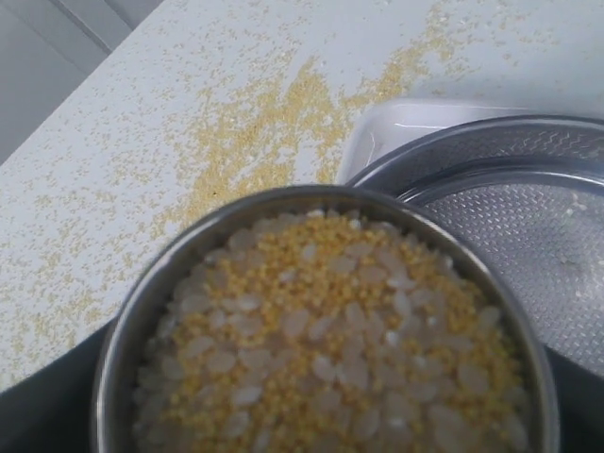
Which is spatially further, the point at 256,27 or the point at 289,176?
the point at 256,27

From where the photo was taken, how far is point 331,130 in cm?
31.7

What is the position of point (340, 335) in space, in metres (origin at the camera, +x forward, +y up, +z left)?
(0.074, -0.021, -0.006)

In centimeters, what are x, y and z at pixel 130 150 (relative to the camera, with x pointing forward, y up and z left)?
(38.8, 4.6, 14.2)

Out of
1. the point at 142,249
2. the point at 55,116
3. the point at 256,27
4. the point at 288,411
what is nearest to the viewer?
the point at 288,411

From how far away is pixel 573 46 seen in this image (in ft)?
0.914

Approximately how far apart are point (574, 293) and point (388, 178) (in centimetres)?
10.0

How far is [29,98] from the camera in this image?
2.778 ft

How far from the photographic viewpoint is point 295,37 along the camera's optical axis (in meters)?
0.369

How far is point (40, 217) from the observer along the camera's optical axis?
15.65 inches

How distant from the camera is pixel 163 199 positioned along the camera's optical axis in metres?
0.351

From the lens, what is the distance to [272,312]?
7.8 centimetres

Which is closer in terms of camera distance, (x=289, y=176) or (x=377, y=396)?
(x=377, y=396)

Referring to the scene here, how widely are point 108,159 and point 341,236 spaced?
35.5 cm

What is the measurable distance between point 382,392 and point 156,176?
0.324 meters

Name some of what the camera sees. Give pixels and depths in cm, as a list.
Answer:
- cup [142, 311]: 7.9 cm

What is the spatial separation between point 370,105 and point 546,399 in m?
0.264

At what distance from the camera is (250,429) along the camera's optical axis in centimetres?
6.3
